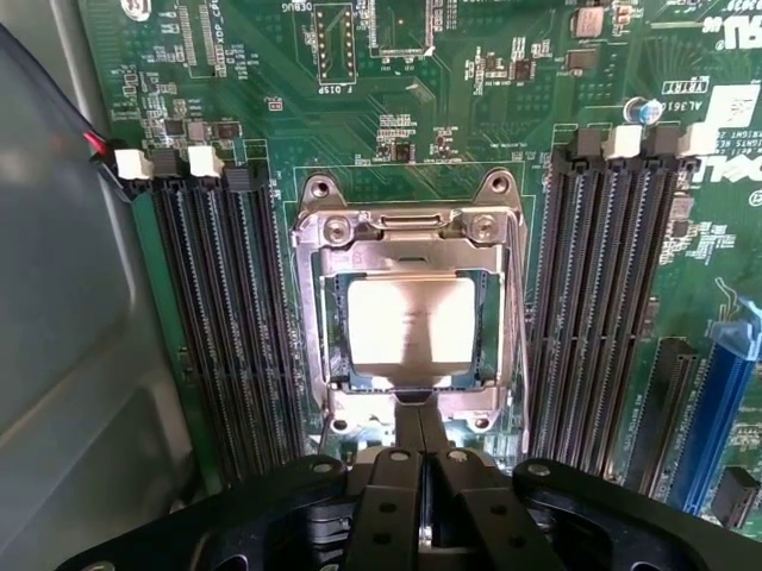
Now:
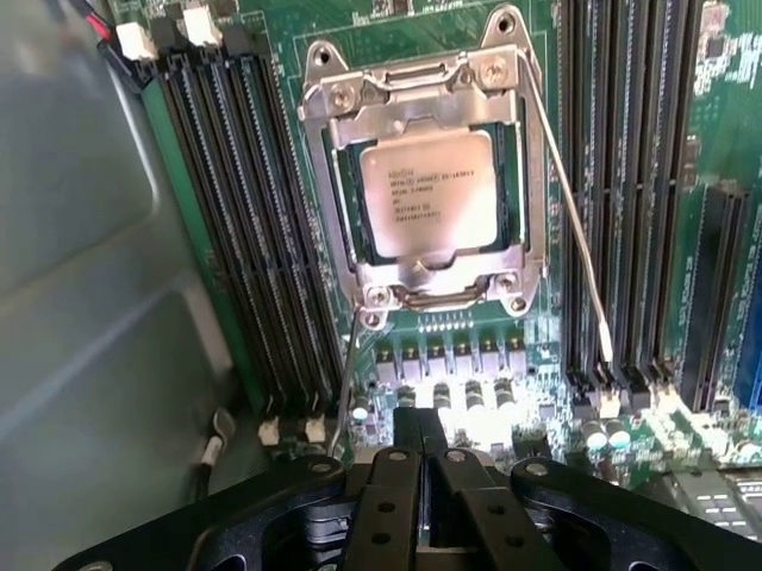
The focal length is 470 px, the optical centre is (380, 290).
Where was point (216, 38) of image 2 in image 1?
[217, 172]
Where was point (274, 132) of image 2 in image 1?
[264, 250]
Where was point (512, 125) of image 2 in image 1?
[496, 275]
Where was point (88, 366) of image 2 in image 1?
[51, 502]
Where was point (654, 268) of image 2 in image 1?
[608, 404]
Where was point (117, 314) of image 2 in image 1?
[85, 435]
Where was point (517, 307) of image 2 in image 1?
[480, 424]
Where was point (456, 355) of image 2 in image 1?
hidden
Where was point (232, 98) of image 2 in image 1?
[226, 220]
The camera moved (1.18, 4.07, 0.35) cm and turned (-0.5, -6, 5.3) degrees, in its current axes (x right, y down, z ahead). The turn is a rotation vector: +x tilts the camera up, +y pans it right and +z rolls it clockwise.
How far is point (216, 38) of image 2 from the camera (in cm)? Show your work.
Match in image 1: (217, 172)
Lens distortion: small
Without the rotation = (217, 172) rotated by (0.5, 6, -5.3) degrees = (260, 184)
Parallax in y = 184 - 38 = 146 px
Pixels from centre = 184 - 290 = -106 px
Depth = (focal length * move down - pixels from centre * move ahead) / parallax = (470 * 4.07 - (-106) * 0.35) / 146 = (1912.9 - (-37.1)) / 146 = 1950 / 146 = 13.4 cm
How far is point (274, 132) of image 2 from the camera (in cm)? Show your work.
Match in image 1: (264, 250)
Lens distortion: small
Without the rotation = (264, 250) rotated by (0.5, 6, -5.3) degrees = (312, 255)
Parallax in y = 255 - 132 = 123 px
Pixels from centre = 255 - 290 = -35 px
Depth = (focal length * move down - pixels from centre * move ahead) / parallax = (470 * 4.07 - (-35) * 0.35) / 123 = (1912.9 - (-12.25)) / 123 = 1925.15 / 123 = 15.7 cm
